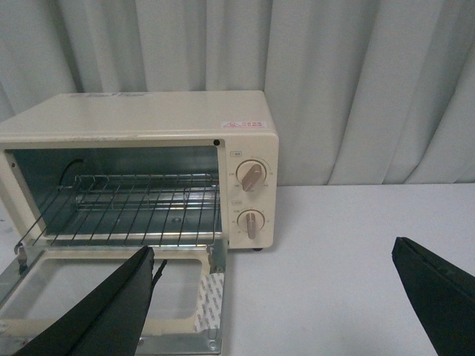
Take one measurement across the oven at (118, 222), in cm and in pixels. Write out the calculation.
Physical span: about 33.1 cm
Endpoints: (12, 222), (273, 222)
Apparent span = 273 - 12 = 261 px
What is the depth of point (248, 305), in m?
0.365
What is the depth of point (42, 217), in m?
0.388
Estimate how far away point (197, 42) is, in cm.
45.0
